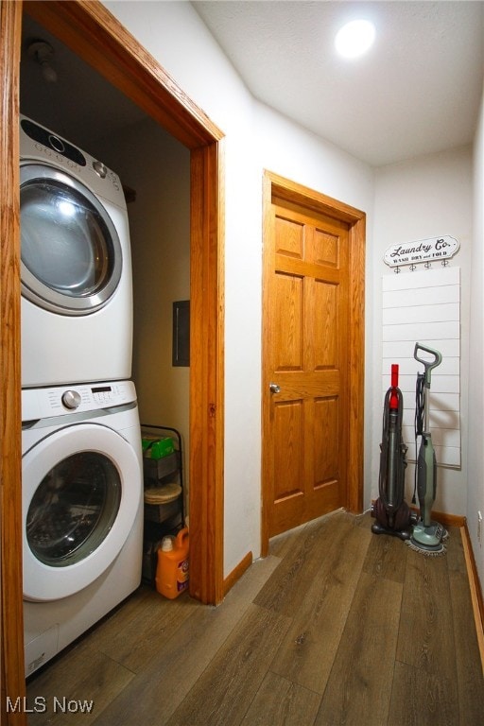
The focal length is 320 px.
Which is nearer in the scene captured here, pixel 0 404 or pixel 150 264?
pixel 0 404

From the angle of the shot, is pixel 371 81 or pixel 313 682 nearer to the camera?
pixel 313 682

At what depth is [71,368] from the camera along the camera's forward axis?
44.6 inches

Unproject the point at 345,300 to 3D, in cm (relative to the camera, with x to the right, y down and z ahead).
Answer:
(75, -46, 228)

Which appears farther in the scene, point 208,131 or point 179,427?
point 179,427

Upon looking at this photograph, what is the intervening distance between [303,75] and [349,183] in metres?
0.79

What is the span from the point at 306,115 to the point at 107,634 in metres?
2.71

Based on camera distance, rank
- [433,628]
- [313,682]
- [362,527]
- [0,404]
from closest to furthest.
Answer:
1. [0,404]
2. [313,682]
3. [433,628]
4. [362,527]

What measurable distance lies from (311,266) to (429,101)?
1.02 meters

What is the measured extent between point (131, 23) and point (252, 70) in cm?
75

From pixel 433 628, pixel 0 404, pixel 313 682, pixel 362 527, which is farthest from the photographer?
pixel 362 527

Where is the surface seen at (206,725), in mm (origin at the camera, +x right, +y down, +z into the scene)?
(-104, 1065, 926)

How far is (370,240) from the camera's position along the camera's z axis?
2.33 m

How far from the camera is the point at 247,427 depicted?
5.32 ft

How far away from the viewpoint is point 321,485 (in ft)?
7.20

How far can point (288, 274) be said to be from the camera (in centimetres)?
197

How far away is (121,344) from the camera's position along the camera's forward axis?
134 centimetres

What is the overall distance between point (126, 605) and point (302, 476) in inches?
46.4

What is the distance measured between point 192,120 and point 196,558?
1.86 meters

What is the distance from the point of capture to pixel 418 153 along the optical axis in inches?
85.4

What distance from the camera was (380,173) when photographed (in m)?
2.33

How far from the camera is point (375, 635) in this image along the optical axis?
125cm

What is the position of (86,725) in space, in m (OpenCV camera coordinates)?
(-0.46, 1.07, 0.93)
